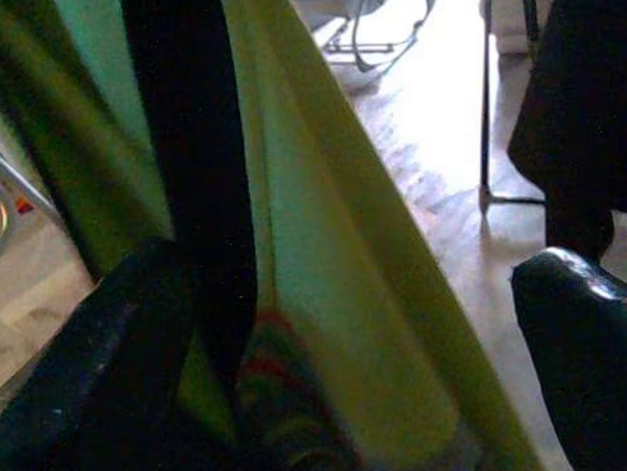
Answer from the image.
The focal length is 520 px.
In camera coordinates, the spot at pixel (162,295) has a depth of 0.084 m.
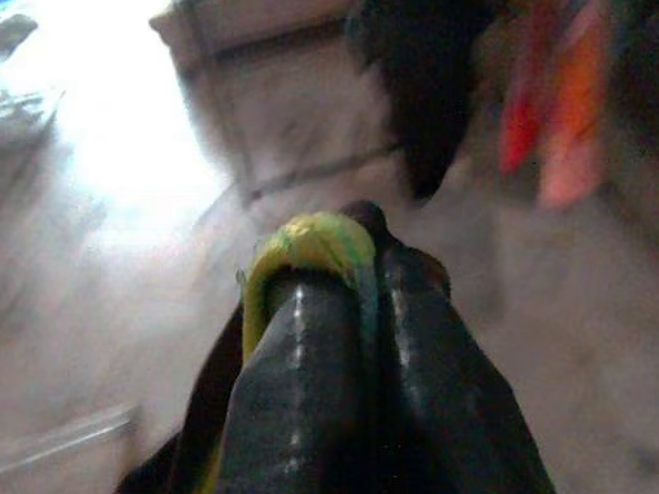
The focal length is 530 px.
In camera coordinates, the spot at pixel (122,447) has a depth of 0.825 m.
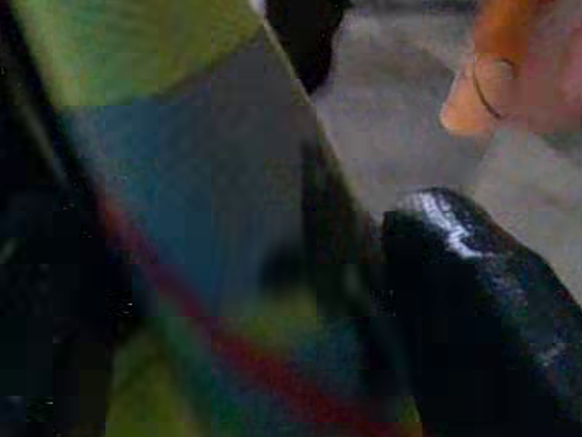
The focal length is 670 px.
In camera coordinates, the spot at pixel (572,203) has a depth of 0.903 m.
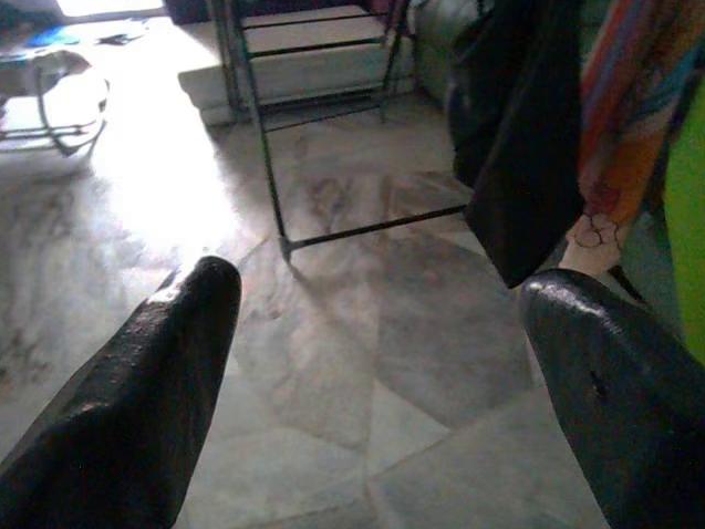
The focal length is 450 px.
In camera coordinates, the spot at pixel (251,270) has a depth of 1.029 m.
